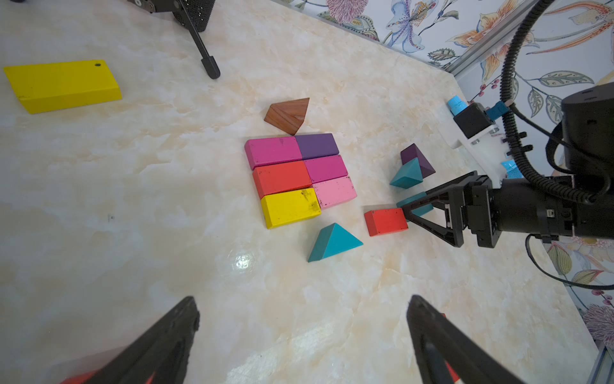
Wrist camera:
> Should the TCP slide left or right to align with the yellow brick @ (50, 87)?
Left
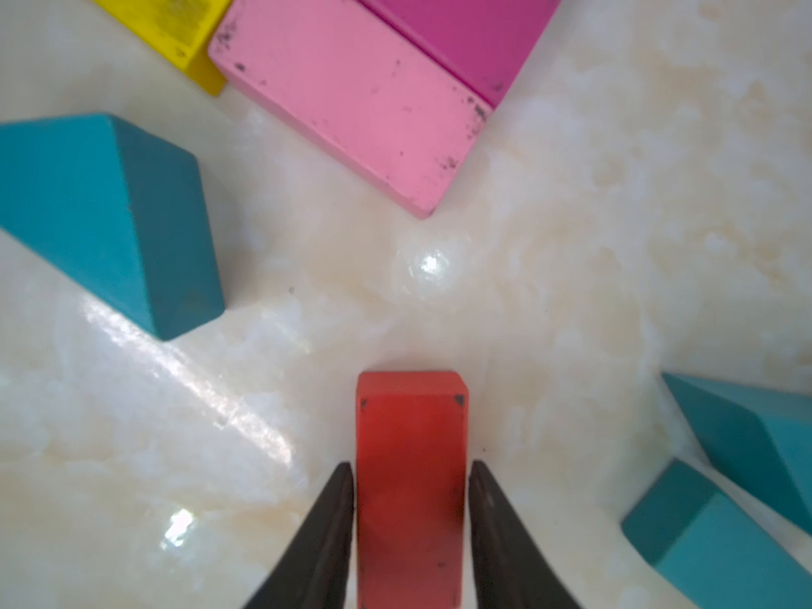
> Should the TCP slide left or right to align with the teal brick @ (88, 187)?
Left
